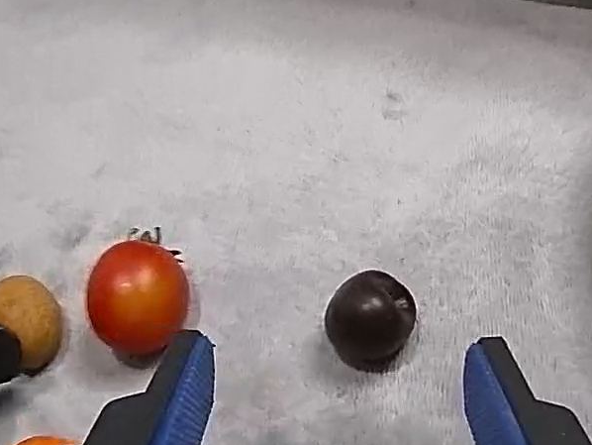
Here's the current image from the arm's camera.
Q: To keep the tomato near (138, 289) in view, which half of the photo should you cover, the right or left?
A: right
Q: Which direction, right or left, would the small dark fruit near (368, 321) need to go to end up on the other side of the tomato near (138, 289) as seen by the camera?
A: left
